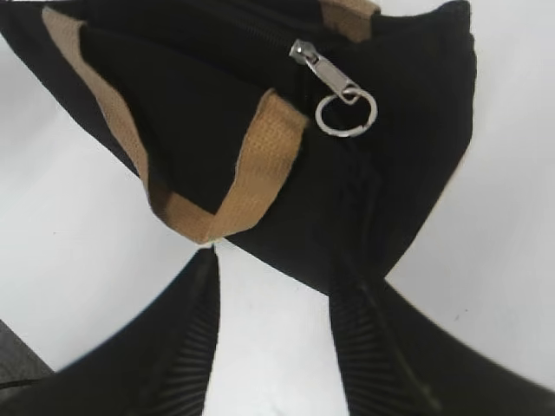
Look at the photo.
Q: Which side of the fingers is the bag near (297, 130) on, and how far over, in centimetres? Answer in JSON. Count right as positive.
A: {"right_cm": 1.1}
Q: In camera terms, does the TCP go up or down to point at the bag near (297, 130)? Answer in JSON.
A: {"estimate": "up"}
Q: Is the bag near (297, 130) beyond where the jaws end up after a 4 cm advance along their pointing direction? Answer in JSON.
A: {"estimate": true}
